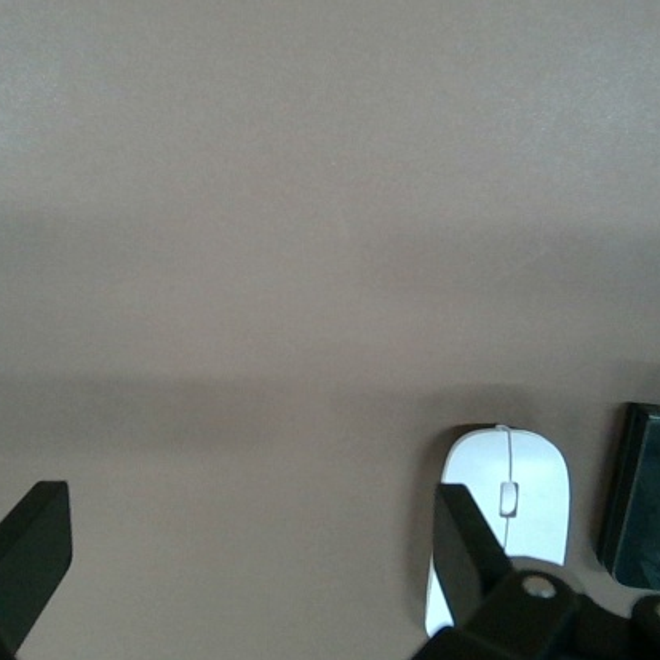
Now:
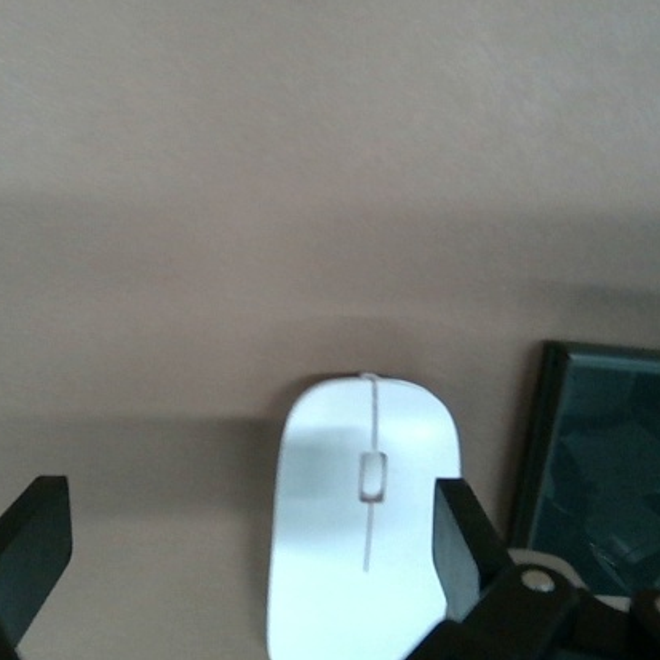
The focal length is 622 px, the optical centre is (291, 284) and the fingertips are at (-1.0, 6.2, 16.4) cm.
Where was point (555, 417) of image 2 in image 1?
[637, 461]
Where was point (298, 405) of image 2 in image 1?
[455, 447]
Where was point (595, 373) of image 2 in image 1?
out of view
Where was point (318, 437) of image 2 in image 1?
[471, 470]
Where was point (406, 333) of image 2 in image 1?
[528, 396]
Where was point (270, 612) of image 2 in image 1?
[428, 606]
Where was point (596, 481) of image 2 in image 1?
out of view
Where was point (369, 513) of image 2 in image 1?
[506, 525]
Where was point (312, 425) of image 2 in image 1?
[466, 462]
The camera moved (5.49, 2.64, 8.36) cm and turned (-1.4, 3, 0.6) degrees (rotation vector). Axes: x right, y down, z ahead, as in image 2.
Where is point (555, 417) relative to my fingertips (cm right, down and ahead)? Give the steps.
Match in image 1: (637, 461)
Lens distortion: too large to triangulate
Estimated depth ≈ 19.3 cm
Right of the camera = (x − centre x) × depth ÷ focal length = (555 − 291) × 19.3 ÷ 622 = 8.2 cm
Down from the camera = (y − centre y) × depth ÷ focal length = (417 − 284) × 19.3 ÷ 622 = 4.1 cm
From the fingertips = (right, down, depth) − fingertips = (8.2, 4.1, 19.3) − (-1.0, 6.2, 16.4) = (9.2, -2.1, 2.9) cm
Between the fingers? no
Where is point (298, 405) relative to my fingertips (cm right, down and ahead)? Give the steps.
Match in image 1: (455, 447)
Lens distortion: small
Without the rotation = (455, 447) rotated by (1.4, -3, -0.6) degrees = (421, 427)
Shift in x = 421 − 298 = 123 px
Pixels from centre = 421 − 291 = 130 px
Depth = (focal length × move right − pixels from centre × move ahead) ÷ shift = (622 × 5.49 − 130 × 8.36) ÷ 123 = (3414.78 − 1086.8) ÷ 123 = 2327.98 ÷ 123 = 18.9 cm
Right of the camera = (x − centre x) × depth ÷ focal length = (298 − 291) × 18.9 ÷ 622 = 0.2 cm
Down from the camera = (y − centre y) × depth ÷ focal length = (405 − 284) × 18.9 ÷ 622 = 3.7 cm
From the fingertips = (right, down, depth) − fingertips = (0.2, 3.7, 18.9) − (-1.0, 6.2, 16.4) = (1.2, -2.5, 2.5) cm
Between the fingers? no
